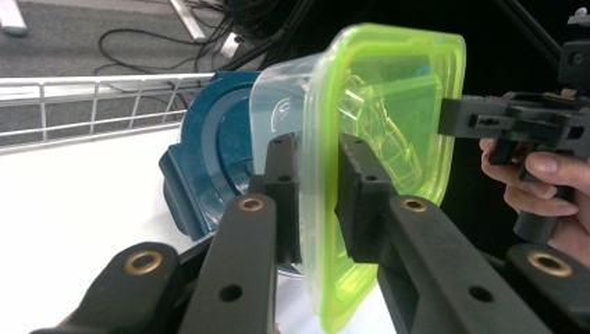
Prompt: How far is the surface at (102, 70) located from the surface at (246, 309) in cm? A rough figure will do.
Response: 131 centimeters

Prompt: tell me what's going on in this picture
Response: a black gripper is holding a clear container with a bright green rim or lid over a white surface, with a dark blue item behind it and a person's hand holding another black device on the right.

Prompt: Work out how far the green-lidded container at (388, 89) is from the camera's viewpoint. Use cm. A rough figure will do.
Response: 18 centimeters

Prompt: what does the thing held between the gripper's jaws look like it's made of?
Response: it looks like it's made of see-through plastic.

